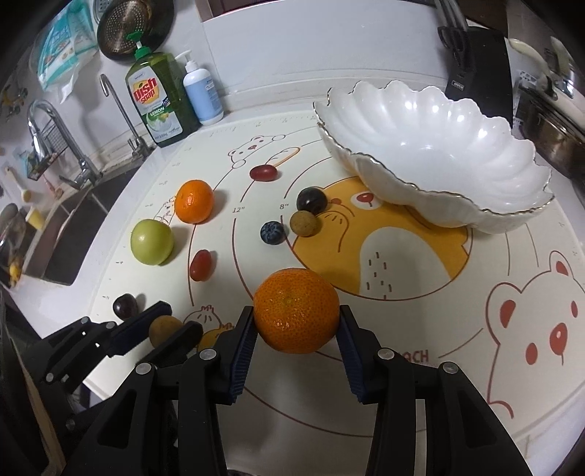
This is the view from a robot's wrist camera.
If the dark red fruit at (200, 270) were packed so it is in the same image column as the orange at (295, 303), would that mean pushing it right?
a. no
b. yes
b
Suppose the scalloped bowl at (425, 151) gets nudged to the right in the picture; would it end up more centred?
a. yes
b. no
b
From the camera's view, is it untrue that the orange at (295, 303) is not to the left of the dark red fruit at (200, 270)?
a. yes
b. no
b
